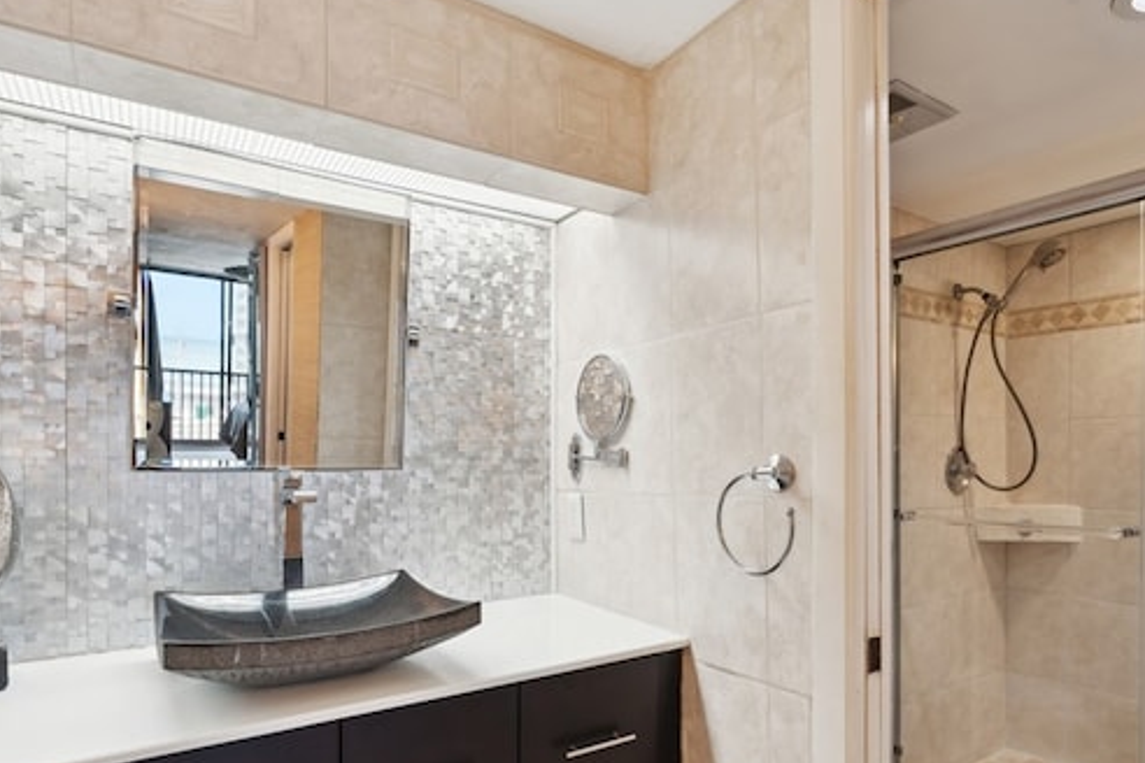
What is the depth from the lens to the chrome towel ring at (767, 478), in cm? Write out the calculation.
Edges: (771, 455), (771, 575)
Physical size parallel to the image plane ≈ 23.8 cm
Size in pixels = 575 − 455 = 120 px
Focal length ≈ 690 px
Depth = focal length × physical size ÷ size in pixels = 690 × 23.8 ÷ 120 = 136.8 cm
